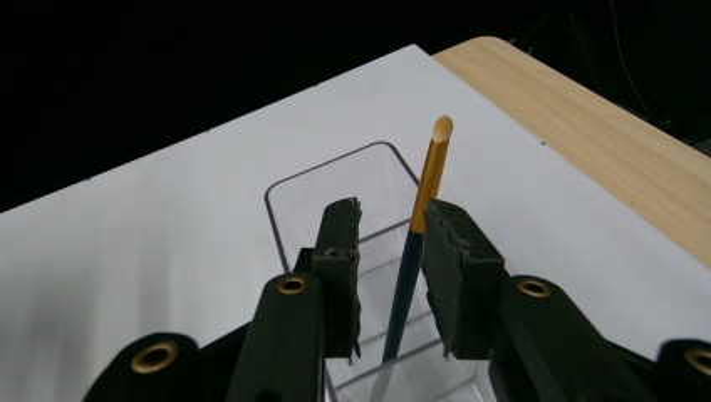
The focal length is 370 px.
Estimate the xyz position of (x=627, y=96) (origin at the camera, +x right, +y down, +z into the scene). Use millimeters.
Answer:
(860, -332, 1141)

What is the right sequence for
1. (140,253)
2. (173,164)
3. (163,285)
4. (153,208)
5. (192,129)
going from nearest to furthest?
(163,285), (140,253), (153,208), (173,164), (192,129)

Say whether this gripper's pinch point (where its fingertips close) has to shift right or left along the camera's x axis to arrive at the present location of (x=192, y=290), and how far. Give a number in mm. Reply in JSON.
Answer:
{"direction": "left", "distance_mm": 126}

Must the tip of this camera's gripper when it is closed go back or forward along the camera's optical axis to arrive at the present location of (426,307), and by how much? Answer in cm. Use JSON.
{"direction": "forward", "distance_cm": 10.3}

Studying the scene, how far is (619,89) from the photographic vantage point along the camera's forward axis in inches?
45.32

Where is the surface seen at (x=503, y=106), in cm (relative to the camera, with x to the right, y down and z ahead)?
(14.5, -9.3, 35.5)

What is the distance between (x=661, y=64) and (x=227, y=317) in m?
1.318

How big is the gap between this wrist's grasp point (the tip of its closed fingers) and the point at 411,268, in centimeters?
3.4

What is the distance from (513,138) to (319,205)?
198 millimetres

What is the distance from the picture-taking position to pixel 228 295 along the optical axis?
253mm

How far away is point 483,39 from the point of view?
1.433ft

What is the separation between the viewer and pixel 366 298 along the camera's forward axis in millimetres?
228

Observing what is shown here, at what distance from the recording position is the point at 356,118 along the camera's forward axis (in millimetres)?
352

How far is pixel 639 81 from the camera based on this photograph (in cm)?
109.1

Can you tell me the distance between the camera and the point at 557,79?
1.199 ft

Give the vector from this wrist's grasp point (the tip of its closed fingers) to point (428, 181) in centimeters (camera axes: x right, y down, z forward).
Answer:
(1.7, -1.4, 1.9)

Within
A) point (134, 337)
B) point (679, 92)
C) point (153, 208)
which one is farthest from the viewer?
point (679, 92)

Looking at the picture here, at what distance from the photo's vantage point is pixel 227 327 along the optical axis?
0.779 feet

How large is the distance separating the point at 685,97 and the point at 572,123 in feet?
3.440

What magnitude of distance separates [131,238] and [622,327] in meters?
0.352

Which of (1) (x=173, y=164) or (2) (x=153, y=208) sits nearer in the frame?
(2) (x=153, y=208)

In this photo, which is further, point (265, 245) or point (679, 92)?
point (679, 92)

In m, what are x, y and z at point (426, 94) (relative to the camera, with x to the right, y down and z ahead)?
(0.069, -0.103, 0.352)

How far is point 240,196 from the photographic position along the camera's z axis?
1.029 ft

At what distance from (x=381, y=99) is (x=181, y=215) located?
0.214m

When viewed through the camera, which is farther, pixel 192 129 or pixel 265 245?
pixel 192 129

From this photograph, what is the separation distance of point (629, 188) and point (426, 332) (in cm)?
19.7
